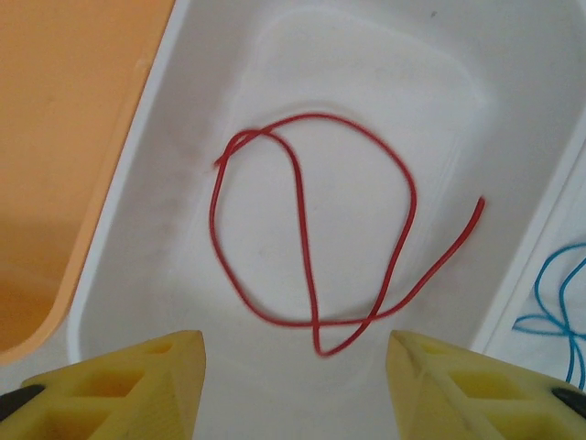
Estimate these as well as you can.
Operator: Has the surface at (24, 280) got more than 40 cm of space between it and the camera?
Robot: No.
Operator: Has the surface at (117, 373) got more than 10 cm of space between it and the camera?
Robot: No.
Operator: Has the surface at (542, 280) got more than 11 cm of space between it and the camera?
Robot: Yes.
Operator: Has the surface at (290, 88) got more than 8.4 cm of space between it and the camera?
Robot: Yes.
